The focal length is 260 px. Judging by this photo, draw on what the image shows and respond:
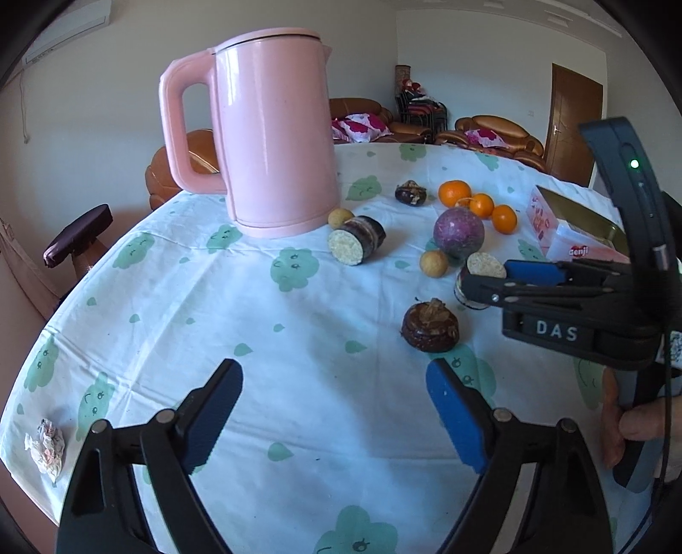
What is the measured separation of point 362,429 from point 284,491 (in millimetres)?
55

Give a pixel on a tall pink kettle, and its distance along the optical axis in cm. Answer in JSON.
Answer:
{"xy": [273, 141], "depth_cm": 21.8}

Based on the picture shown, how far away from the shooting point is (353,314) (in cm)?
19.2

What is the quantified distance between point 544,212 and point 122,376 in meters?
0.49

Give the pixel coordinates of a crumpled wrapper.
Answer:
(46, 445)

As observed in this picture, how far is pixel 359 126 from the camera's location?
2.31 meters

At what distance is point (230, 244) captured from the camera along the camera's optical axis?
0.908 ft

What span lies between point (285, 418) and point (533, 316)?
13.9cm

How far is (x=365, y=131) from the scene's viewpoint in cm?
231.2

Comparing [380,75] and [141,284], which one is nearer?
[141,284]

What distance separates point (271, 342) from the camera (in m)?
0.17

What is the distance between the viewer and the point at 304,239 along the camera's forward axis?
0.893 ft

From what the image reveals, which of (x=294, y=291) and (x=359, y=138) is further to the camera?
(x=359, y=138)

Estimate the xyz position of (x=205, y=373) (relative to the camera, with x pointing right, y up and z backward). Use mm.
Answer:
(-87, -56, -157)

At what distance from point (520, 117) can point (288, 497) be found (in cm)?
456.5

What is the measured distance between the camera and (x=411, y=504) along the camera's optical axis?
94 mm

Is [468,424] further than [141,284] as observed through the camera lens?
No

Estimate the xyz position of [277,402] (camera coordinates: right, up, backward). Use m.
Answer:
(-0.033, -0.066, -0.143)

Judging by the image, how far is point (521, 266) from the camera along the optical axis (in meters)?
0.17

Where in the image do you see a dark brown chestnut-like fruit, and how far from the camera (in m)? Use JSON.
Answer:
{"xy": [431, 326], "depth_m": 0.153}

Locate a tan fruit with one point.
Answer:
(340, 217)
